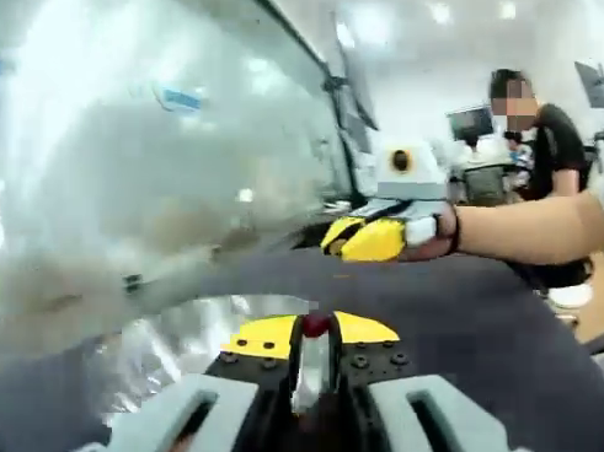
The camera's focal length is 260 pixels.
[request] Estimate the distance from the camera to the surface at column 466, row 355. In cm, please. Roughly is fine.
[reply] 21 centimeters
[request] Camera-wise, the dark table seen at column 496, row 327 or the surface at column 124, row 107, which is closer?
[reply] The dark table seen at column 496, row 327
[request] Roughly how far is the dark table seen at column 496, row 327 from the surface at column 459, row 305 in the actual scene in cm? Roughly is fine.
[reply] 8 centimeters
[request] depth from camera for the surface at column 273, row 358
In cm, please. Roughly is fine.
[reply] 8 centimeters
